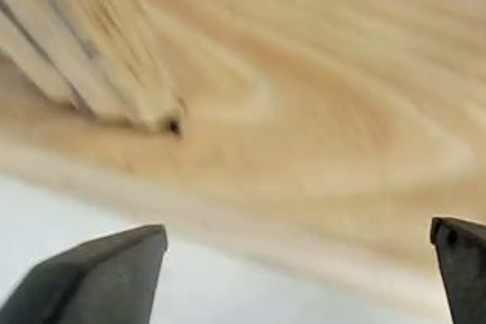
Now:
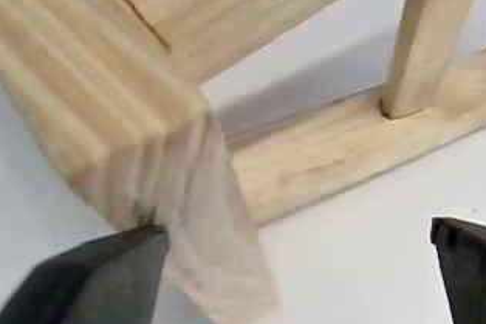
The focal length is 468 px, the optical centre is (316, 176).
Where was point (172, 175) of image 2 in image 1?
moved
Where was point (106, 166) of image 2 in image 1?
moved
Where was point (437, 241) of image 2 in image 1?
on the gripper
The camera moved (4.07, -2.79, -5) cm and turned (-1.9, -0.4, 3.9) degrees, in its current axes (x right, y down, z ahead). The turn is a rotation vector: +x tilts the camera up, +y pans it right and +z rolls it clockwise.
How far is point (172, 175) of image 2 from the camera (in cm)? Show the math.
In image 1: it moved, so can't triangulate
Depth ≈ 9.9 cm
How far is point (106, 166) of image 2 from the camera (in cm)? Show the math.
In image 1: it moved, so can't triangulate
Depth ≈ 8.8 cm
